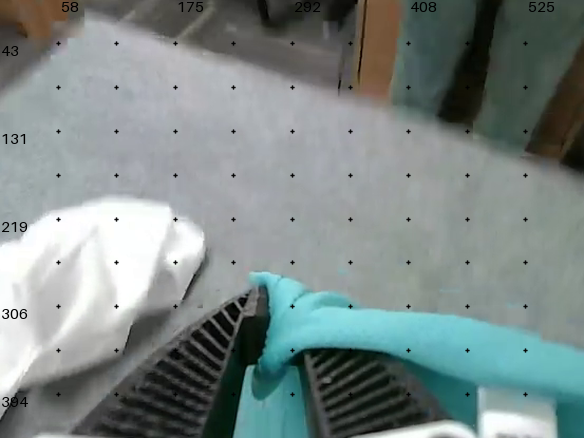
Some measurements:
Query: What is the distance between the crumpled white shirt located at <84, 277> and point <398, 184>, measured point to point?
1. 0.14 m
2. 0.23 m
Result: 2. 0.23 m
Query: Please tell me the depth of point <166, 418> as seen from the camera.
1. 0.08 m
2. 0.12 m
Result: 1. 0.08 m
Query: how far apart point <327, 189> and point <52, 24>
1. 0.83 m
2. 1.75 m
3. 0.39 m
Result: 2. 1.75 m
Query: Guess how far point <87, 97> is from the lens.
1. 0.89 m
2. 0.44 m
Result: 2. 0.44 m
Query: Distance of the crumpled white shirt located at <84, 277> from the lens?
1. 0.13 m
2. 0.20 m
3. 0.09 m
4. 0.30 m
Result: 4. 0.30 m
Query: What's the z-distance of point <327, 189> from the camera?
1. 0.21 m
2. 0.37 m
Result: 2. 0.37 m
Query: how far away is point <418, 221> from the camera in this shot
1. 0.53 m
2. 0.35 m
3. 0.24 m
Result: 2. 0.35 m
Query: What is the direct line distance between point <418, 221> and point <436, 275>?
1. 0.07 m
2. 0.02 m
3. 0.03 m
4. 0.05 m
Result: 4. 0.05 m
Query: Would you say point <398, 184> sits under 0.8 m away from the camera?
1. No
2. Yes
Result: 2. Yes
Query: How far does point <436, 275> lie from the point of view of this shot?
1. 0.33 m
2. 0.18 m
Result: 1. 0.33 m
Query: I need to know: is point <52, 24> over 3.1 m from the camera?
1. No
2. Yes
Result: 1. No
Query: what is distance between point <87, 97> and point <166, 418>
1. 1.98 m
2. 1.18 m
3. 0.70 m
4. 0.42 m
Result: 4. 0.42 m
